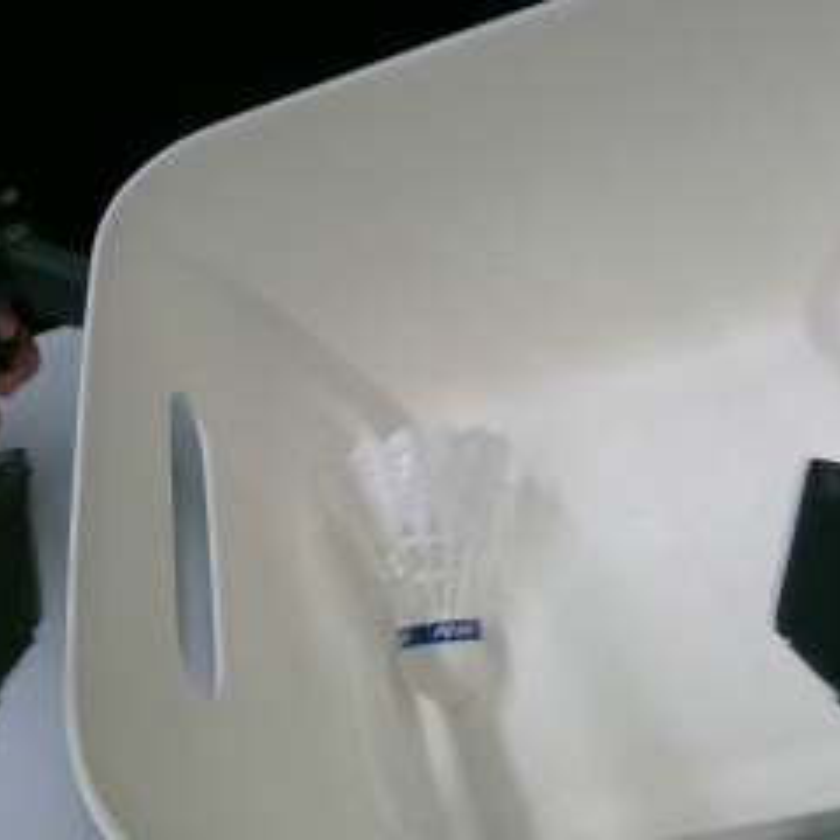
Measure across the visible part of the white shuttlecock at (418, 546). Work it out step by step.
Real size ≈ 8.4 cm
Edges: (418, 428), (418, 687)
Size in pixels = 687 - 428 = 259 px
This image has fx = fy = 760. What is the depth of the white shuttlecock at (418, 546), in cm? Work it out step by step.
Distance = focal length × real size / size in pixels = 760 × 8.4 / 259 = 24.6 cm
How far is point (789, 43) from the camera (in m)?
0.214
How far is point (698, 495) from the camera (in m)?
0.262
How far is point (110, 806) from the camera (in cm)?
11.1
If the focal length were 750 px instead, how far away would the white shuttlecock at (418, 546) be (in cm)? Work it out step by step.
Distance = focal length × real size / size in pixels = 750 × 8.4 / 259 = 24.3 cm
